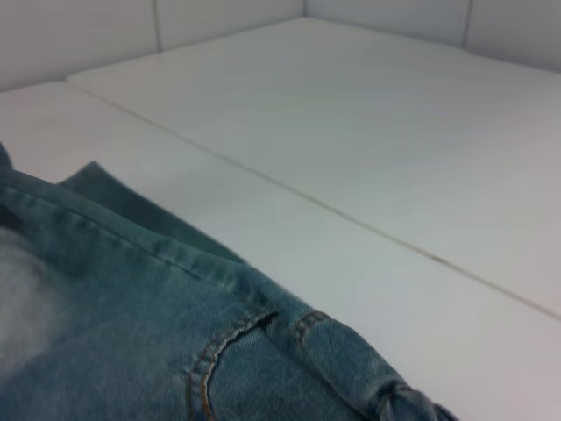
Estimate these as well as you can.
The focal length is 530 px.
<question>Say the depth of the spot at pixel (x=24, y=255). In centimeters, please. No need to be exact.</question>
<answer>44 centimeters from the camera.</answer>
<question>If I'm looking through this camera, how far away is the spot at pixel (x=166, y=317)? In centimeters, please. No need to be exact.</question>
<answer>38 centimeters, roughly.</answer>
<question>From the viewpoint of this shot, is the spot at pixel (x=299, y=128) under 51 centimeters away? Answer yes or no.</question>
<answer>No</answer>
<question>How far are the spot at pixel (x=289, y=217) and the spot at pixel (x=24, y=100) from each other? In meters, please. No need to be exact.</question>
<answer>~0.51 meters</answer>
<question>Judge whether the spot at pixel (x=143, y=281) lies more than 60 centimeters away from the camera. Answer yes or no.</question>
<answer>No</answer>
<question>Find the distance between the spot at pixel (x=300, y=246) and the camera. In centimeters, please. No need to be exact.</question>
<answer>About 47 centimeters from the camera.</answer>
